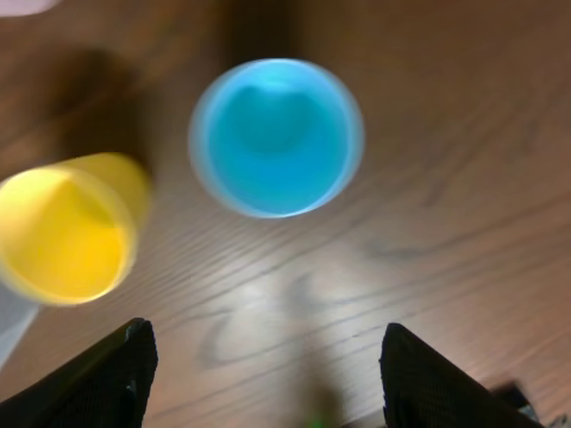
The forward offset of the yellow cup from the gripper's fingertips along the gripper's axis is 15 centimetres.
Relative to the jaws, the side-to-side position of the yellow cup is 13 centimetres left.
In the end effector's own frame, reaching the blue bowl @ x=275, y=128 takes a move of 1 centimetre right, 1 centimetre up and 19 centimetres forward.
